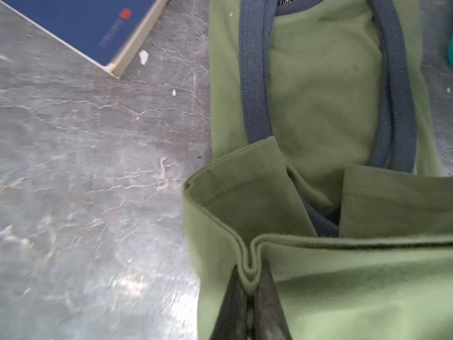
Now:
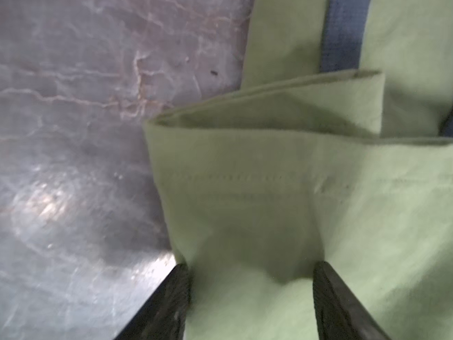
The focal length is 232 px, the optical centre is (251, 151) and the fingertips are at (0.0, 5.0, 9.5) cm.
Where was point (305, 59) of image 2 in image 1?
[238, 139]
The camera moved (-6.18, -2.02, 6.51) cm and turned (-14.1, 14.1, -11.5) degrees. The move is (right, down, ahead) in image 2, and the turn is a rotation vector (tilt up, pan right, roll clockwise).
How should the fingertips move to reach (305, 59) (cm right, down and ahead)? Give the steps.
In image 1: (238, 139)
Lens distortion: small
With the camera's turn undone = (238, 139) rotated by (14.1, -14.1, 11.5) degrees = (186, 69)
Shift in x = 186 - 305 = -119 px
Pixels from centre = 186 - 251 = -65 px
Depth = (focal length * move right - pixels from centre * move ahead) / shift = (232 * (-6.18) - (-65) * 6.51) / (-119) = (-1433.76 - (-423.15)) / (-119) = -1010.61 / (-119) = 8.5 cm
Right of the camera: about 2.0 cm
Down from the camera: about -3.1 cm
From the fingertips = (right, down, depth) - fingertips = (2.0, -3.1, 8.5) - (0.0, 5.0, 9.5) = (2.0, -8.1, -1.0) cm
Would the fingertips close on that exact spot? no
